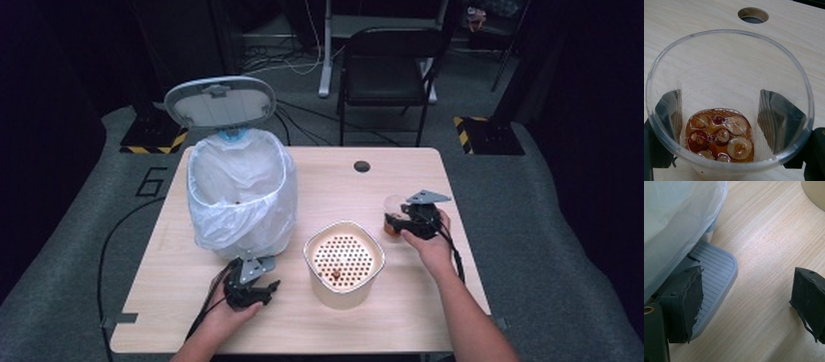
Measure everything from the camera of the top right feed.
- Give me the depth of pixel x=803, y=151. In metres, please.
- 0.079 m
- Give me the range from the camera to pixel x=665, y=165. In metres, please.
- 0.073 m
- Estimate depth: pixel x=664, y=40. In metres, please.
- 0.225 m
- How far is pixel x=693, y=33 from me, looking through this camera, in metres?
- 0.242 m
- what is distance of pixel x=775, y=15 to the camera
In metres, please.
- 0.295 m
- Find the depth of pixel x=703, y=175. In metres, please.
- 0.123 m
